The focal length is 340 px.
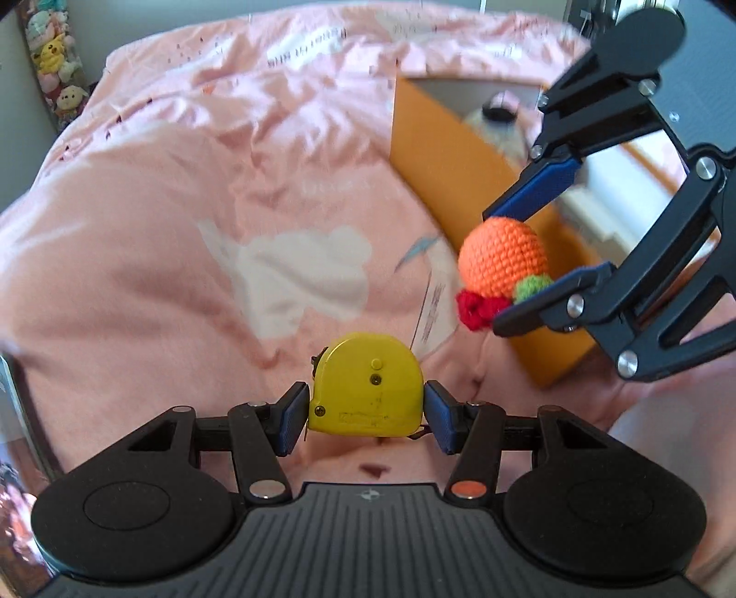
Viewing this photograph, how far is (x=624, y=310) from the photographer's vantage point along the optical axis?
85 mm

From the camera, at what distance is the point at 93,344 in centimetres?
10.8

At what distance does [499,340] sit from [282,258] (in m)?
0.186

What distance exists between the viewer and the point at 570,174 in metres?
0.120

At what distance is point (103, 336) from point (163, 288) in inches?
1.86

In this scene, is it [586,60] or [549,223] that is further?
[549,223]

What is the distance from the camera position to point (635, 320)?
8.2 centimetres

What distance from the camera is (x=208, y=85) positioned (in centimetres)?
44.7

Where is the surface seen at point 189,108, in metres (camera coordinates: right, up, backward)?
(-0.221, 0.245, -0.327)

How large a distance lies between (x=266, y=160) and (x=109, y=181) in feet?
0.610

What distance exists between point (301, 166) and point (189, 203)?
137mm

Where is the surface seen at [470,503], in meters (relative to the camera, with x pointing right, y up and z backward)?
(0.019, -0.037, -0.056)

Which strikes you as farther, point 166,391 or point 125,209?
point 125,209

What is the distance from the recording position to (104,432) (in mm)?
89

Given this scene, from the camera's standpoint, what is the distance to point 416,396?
15.2cm

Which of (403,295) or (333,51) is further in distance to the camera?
(333,51)

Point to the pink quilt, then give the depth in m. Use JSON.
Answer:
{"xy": [161, 257], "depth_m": 0.161}

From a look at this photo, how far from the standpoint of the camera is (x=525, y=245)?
13.5 cm

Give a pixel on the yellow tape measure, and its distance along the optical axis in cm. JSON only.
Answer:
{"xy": [368, 387], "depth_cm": 15.0}

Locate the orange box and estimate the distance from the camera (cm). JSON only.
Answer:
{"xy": [442, 156], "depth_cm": 26.4}
